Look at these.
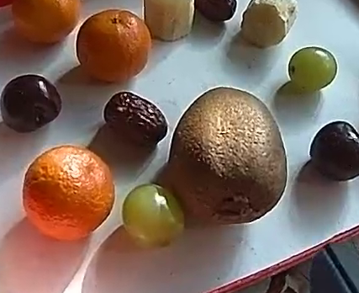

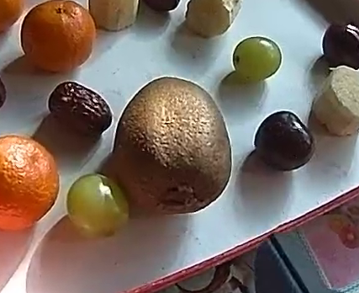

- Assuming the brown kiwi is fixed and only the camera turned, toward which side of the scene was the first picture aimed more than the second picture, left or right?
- Left
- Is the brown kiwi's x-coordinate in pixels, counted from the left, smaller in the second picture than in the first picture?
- Yes
